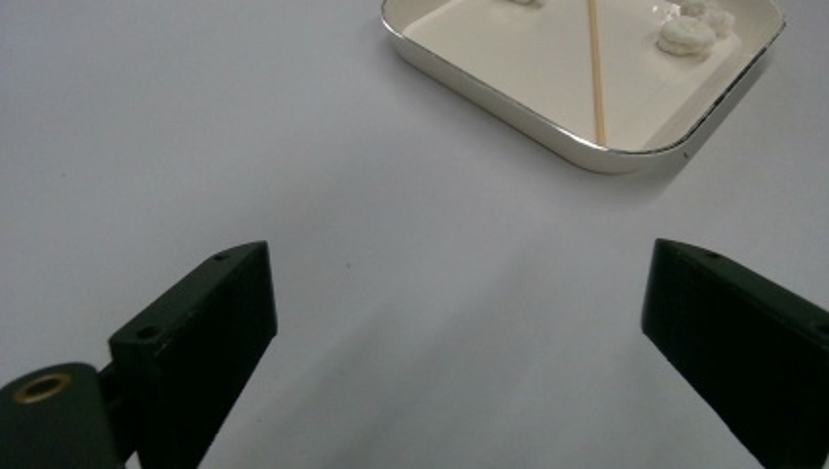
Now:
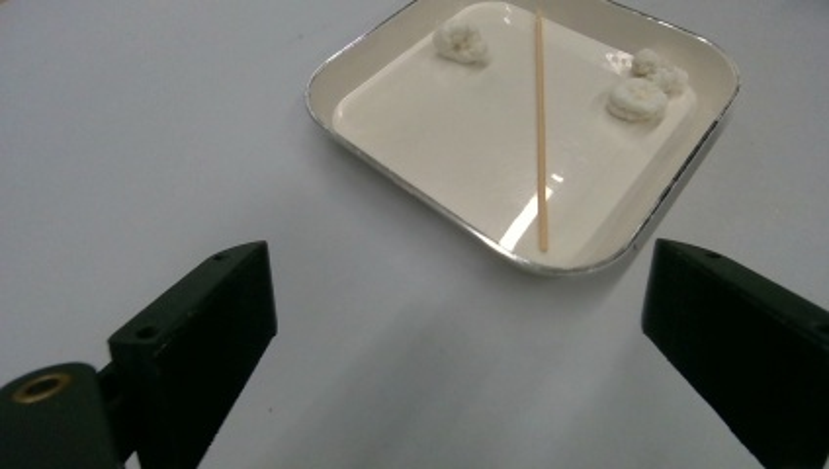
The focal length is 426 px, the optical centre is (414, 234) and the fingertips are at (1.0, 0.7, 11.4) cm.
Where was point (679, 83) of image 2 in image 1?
[726, 25]
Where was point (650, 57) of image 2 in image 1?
[698, 1]
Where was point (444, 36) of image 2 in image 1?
out of view
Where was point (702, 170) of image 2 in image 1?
[749, 98]
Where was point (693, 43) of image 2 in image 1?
out of view
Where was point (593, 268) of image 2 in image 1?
[649, 154]
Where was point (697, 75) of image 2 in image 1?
[742, 19]
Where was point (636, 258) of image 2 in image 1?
[684, 169]
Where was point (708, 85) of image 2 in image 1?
[752, 29]
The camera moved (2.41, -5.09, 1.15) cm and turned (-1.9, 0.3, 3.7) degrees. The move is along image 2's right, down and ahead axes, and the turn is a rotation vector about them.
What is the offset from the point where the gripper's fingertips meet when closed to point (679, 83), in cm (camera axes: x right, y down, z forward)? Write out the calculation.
Match in image 1: (726, 25)
Lens distortion: small
Without the rotation = (726, 25) rotated by (1.9, -0.3, -3.7) degrees = (713, -12)
Shift in y = -12 − 83 = -95 px
Pixels from centre = -12 − 234 = -246 px
Depth = (focal length × move down − pixels from centre × move ahead) ÷ shift = (426 × (-5.09) − (-246) × 1.15) ÷ (-95) = (-2168.34 − (-282.9)) ÷ (-95) = -1885.44 ÷ (-95) = 19.8 cm
Right of the camera ≈ 12.4 cm
Down from the camera ≈ -7.2 cm
From the fingertips = (right, down, depth) − fingertips = (12.4, -7.2, 19.8) − (1.0, 0.7, 11.4) = (11.4, -7.9, 8.4) cm
Would closing now pinch that exact spot? no
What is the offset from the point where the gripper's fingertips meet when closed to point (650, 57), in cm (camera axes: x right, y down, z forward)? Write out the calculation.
Match in image 1: (698, 1)
Lens distortion: small
Without the rotation = (698, 1) rotated by (1.9, -0.3, -3.7) degrees = (684, -35)
Shift in y = -35 − 57 = -92 px
Pixels from centre = -35 − 234 = -269 px
Depth = (focal length × move down − pixels from centre × move ahead) ÷ shift = (426 × (-5.09) − (-269) × 1.15) ÷ (-92) = (-2168.34 − (-309.35)) ÷ (-92) = -1858.99 ÷ (-92) = 20.2 cm
Right of the camera ≈ 11.3 cm
Down from the camera ≈ -8.5 cm
From the fingertips = (right, down, depth) − fingertips = (11.3, -8.5, 20.2) − (1.0, 0.7, 11.4) = (10.3, -9.2, 8.8) cm
Would closing now pinch that exact spot? no
